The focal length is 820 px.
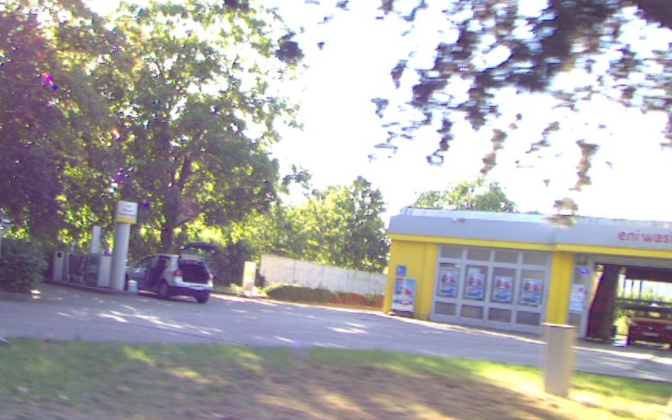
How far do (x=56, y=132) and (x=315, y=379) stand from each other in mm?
17557

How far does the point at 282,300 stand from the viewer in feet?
121

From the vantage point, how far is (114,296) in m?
25.0

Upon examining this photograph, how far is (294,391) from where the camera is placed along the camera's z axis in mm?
9415

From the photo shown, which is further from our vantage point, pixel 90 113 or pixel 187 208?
pixel 187 208

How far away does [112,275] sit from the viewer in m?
25.4

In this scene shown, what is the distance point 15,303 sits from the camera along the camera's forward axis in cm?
1905

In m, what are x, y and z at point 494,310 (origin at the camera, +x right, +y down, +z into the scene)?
(5.84, 3.70, 32.06)

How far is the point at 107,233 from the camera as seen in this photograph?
1235 inches

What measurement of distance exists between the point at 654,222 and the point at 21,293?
22340 mm

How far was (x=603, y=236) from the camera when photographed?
98.9 feet

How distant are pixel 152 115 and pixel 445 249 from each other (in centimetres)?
1255

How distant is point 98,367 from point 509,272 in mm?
24207

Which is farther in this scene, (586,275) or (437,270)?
(437,270)

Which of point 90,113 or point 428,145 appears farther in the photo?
point 90,113

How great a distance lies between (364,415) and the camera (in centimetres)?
860

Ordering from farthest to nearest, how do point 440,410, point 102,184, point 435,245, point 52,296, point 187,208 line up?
point 187,208 > point 435,245 > point 102,184 > point 52,296 > point 440,410

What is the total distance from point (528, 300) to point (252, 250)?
21.2m

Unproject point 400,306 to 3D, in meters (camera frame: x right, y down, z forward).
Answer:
(2.48, 3.72, 33.14)

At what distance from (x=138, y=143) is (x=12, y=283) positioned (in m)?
13.9

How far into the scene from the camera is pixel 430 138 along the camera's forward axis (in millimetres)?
10108

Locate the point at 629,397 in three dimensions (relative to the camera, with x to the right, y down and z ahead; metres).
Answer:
(3.79, 2.39, 11.29)

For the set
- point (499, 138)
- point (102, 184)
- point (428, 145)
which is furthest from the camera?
point (102, 184)
